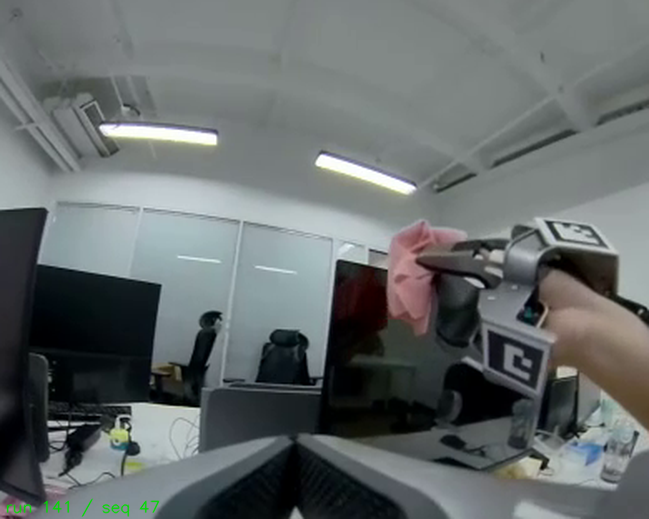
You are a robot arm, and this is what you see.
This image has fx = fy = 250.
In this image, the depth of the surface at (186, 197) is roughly 2.72 m.
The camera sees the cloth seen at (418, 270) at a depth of 0.27 m.
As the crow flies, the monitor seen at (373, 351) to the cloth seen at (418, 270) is 0.13 m.
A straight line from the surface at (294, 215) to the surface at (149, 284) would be 2.62 m long.
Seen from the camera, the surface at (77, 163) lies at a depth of 2.18 m.
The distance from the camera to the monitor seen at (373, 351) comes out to 0.32 m.
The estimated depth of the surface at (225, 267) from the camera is 2.68 m.
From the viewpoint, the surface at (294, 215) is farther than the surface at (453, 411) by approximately 2.82 m.
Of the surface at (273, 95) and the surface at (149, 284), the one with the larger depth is the surface at (273, 95).
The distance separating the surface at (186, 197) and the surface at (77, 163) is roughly 1.51 m.
